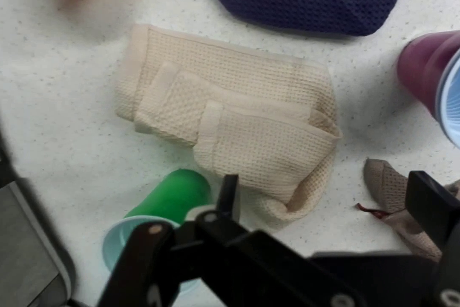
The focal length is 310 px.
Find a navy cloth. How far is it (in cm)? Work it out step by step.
Position in the image: (352, 17)
Opposite edges: (240, 17), (386, 17)
Size in the image = 386 - 240 = 146 px
Physical size: about 12.7 cm
Depth = focal length * physical size / size in the image = 310 * 12.7 / 146 = 27.0 cm
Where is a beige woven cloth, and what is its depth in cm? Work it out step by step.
Position in the image: (234, 100)
Opposite edges: (116, 95), (333, 158)
Size in the image = sqrt((333 - 116)^2 + (158 - 95)^2) = 226 px
Physical size: about 22.2 cm
Depth = focal length * physical size / size in the image = 310 * 22.2 / 226 = 30.5 cm
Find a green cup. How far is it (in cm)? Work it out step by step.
Position in the image: (181, 193)
Opposite edges: (102, 251), (204, 177)
Size in the image = sqrt((204 - 102)^2 + (251 - 177)^2) = 126 px
Physical size: about 12.4 cm
Depth = focal length * physical size / size in the image = 310 * 12.4 / 126 = 30.5 cm
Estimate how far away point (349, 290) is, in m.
0.072
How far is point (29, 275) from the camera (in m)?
0.338
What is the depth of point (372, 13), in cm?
26.0
